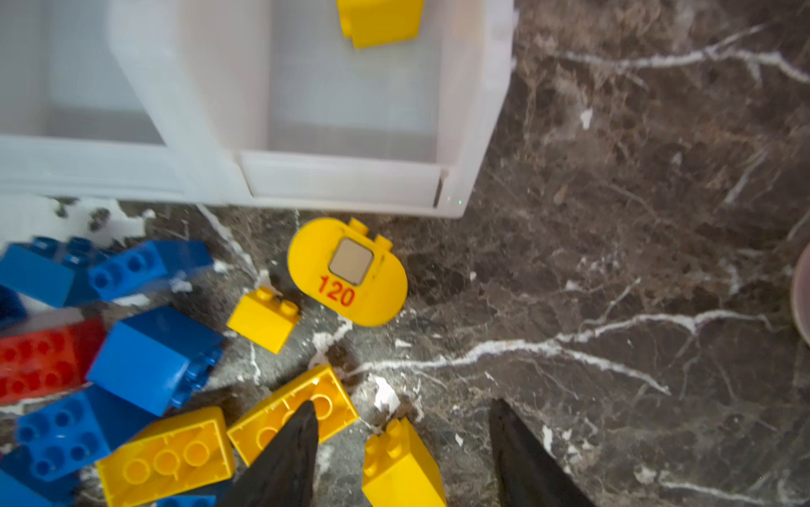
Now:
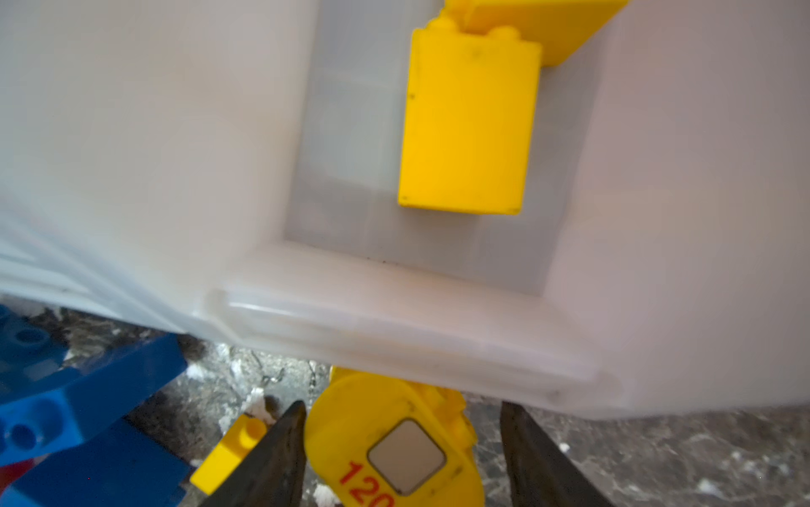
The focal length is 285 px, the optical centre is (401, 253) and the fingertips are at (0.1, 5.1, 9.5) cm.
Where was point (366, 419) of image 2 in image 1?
[321, 247]
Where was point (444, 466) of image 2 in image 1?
[374, 258]
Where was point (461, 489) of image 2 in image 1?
[389, 269]
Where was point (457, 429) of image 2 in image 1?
[378, 239]
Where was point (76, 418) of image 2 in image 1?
[161, 257]
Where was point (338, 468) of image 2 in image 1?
[316, 283]
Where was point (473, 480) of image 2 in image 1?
[393, 260]
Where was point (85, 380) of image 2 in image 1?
[160, 242]
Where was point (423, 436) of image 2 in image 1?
[356, 245]
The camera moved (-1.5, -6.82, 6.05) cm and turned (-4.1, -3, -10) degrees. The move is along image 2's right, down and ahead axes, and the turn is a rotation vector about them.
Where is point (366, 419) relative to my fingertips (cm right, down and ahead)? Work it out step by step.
Match in image 1: (321, 247)
Lens distortion: small
Corrected for the turn = (321, 247) rotated by (4.1, 3, 10) degrees = (340, 214)
Parallax in y = 214 - 419 = -205 px
Pixels from centre = 214 - 253 = -39 px
Depth = (focal length * move down - pixels from centre * move ahead) / parallax = (285 * (-6.82) - (-39) * 6.05) / (-205) = (-1943.7 - (-235.95)) / (-205) = -1707.75 / (-205) = 8.3 cm
Right of the camera ≈ -1.0 cm
Down from the camera ≈ 4.5 cm
From the fingertips = (right, down, depth) - fingertips = (-1.0, 4.5, 8.3) - (0.1, 5.1, 9.5) = (-1.1, -0.6, -1.2) cm
Is that point where the fingertips would close? maybe
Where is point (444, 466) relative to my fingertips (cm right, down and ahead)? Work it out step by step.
Match in image 1: (374, 258)
Lens distortion: small
Corrected for the turn = (374, 258) rotated by (4.1, 3, 10) degrees = (390, 234)
Parallax in y = 234 - 466 = -232 px
Pixels from centre = 234 - 253 = -19 px
Depth = (focal length * move down - pixels from centre * move ahead) / parallax = (285 * (-6.82) - (-19) * 6.05) / (-232) = (-1943.7 - (-114.95)) / (-232) = -1828.75 / (-232) = 7.9 cm
Right of the camera ≈ 1.2 cm
Down from the camera ≈ 5.5 cm
From the fingertips = (right, down, depth) - fingertips = (1.2, 5.5, 7.9) - (0.1, 5.1, 9.5) = (1.1, 0.4, -1.6) cm
Is that point where the fingertips would close? yes
